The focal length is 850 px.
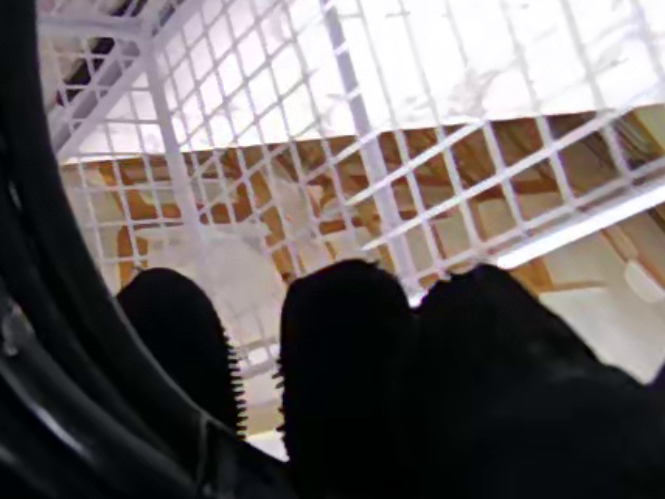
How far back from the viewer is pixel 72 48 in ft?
1.177

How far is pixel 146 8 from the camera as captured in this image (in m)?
0.312

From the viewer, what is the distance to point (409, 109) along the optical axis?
0.554m

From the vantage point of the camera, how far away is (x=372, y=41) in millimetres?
445

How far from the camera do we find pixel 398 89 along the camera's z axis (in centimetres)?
52.0

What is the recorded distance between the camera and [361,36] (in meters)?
0.438

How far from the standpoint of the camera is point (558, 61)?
552 millimetres

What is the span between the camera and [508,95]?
0.583m
